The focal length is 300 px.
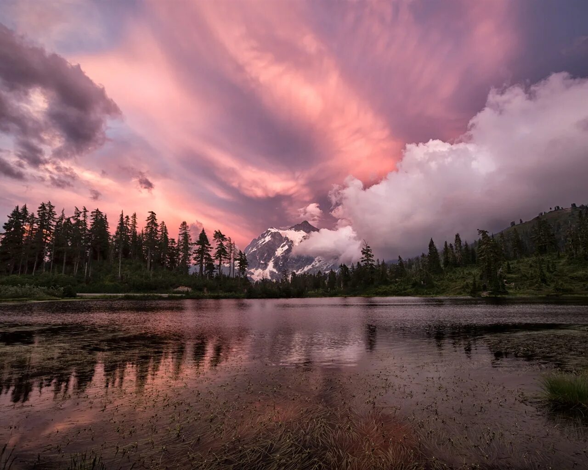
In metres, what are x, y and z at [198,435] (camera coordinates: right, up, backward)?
(-3.39, -7.14, -10.58)

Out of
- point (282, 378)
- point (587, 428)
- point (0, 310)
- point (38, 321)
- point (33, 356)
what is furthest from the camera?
point (0, 310)

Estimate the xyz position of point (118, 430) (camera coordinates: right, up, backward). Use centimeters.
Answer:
(-655, -729, -1109)

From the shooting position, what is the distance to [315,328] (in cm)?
4059

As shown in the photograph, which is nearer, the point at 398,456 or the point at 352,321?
the point at 398,456

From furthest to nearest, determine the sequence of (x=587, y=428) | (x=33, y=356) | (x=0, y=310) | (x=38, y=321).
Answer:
1. (x=0, y=310)
2. (x=38, y=321)
3. (x=33, y=356)
4. (x=587, y=428)

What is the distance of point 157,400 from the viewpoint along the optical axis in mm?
14305

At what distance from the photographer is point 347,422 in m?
11.7

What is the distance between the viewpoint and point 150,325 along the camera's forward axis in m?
40.9

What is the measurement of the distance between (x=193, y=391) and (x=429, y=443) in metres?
11.5

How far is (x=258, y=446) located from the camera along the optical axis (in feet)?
32.0

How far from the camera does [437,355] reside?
78.4 feet

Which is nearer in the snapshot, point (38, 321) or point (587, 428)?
point (587, 428)

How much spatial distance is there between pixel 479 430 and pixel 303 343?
20.1 metres

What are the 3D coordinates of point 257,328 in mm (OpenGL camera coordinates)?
(-4946, -12723, -40312)

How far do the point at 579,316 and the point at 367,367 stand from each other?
48.2 metres

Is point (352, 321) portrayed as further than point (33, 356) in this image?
Yes

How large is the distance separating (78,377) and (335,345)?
66.8ft

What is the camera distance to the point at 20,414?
40.8 feet

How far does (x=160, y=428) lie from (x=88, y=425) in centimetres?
289

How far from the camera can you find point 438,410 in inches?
513

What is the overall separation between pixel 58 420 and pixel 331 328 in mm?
32270

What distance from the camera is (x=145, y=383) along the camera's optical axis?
17.0m
